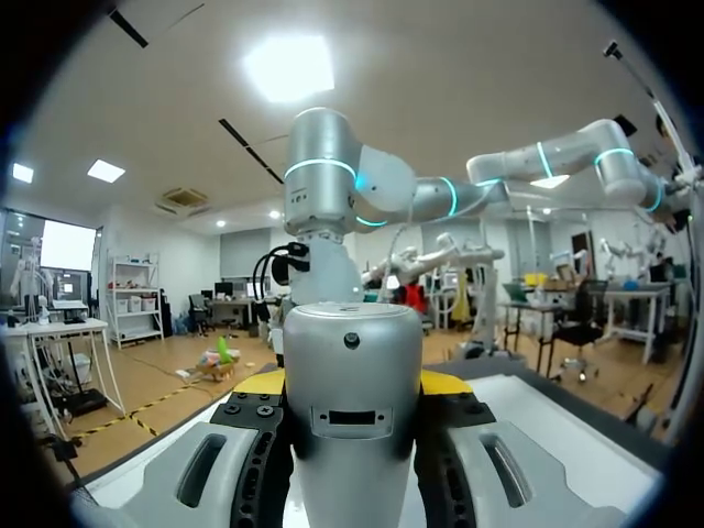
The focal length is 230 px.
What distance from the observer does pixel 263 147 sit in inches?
92.10

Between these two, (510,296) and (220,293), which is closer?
(510,296)

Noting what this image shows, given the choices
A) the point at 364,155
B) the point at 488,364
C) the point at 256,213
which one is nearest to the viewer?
the point at 364,155

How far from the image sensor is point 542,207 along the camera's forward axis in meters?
3.819

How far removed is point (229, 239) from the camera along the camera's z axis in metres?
4.919

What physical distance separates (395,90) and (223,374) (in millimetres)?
3250

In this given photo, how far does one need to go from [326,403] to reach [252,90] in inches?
89.81

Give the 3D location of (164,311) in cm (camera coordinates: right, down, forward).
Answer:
(-392.8, 80.5, 349.1)

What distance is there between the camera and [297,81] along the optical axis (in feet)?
4.409

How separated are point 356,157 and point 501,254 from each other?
1.804m

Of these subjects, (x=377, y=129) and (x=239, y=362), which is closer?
(x=377, y=129)

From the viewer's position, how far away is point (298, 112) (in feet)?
6.030

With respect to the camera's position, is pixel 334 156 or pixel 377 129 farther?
pixel 377 129

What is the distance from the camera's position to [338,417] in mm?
67

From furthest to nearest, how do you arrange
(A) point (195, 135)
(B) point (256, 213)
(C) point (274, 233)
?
1. (C) point (274, 233)
2. (B) point (256, 213)
3. (A) point (195, 135)

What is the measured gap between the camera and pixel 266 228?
4.964 meters

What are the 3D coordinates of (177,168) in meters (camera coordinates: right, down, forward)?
(-2.459, -1.416, 2.243)

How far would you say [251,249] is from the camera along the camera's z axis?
16.107 feet

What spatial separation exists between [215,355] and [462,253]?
8.315 ft

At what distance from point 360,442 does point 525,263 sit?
573.4cm

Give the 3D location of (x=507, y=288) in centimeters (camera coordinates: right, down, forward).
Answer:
(154.5, 17.0, 204.3)

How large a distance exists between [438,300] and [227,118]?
16.004 ft

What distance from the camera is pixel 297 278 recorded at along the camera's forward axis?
0.899 feet
